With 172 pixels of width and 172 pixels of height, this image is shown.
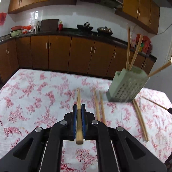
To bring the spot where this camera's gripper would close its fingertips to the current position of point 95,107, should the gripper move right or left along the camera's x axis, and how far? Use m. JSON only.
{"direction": "right", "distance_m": 0.045}

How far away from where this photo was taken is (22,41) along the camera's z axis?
98.6 centimetres

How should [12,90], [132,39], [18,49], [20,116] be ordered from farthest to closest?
[132,39], [18,49], [12,90], [20,116]

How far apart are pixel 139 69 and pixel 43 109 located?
381 millimetres

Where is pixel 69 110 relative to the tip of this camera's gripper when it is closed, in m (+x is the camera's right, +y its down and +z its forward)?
(-0.039, 0.040, 0.111)

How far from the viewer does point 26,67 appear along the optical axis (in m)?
1.355

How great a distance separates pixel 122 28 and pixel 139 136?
6.858 ft

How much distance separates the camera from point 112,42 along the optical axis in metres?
1.186

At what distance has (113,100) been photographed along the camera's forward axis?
1.003 ft

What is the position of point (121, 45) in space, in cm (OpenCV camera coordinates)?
(63.8, -70.6, 121.4)

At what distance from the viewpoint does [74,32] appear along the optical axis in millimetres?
1275

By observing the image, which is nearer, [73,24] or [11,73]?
[11,73]

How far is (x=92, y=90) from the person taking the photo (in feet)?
1.098

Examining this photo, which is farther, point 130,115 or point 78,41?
point 78,41

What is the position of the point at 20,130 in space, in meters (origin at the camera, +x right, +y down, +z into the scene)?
(-0.171, 0.122, 0.139)

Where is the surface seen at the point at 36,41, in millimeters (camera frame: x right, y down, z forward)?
(-835, -766, 1059)

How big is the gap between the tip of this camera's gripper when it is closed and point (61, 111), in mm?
126

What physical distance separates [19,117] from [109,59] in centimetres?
148.4

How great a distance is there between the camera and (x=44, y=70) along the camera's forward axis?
4.779 feet

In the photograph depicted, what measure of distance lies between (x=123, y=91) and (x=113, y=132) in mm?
237

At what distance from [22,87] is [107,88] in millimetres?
366

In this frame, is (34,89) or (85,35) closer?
(34,89)

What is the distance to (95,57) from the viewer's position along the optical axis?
53.24 inches

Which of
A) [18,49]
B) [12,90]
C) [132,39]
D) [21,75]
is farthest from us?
[132,39]

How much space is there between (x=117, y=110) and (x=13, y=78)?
1.573 feet

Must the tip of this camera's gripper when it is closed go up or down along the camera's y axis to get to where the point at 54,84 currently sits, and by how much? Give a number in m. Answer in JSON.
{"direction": "up", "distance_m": 0.042}

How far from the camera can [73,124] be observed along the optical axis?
0.249 feet
